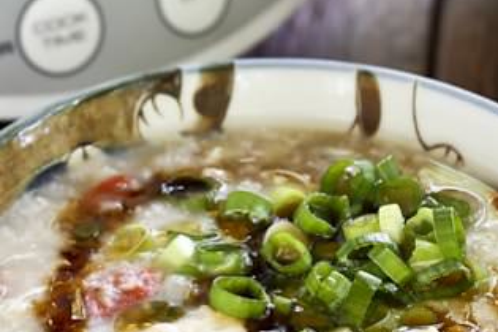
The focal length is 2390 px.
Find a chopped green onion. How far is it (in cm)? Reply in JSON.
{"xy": [239, 298], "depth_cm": 50.8}
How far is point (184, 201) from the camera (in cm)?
54.7
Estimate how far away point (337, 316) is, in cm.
50.6
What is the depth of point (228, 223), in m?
0.539
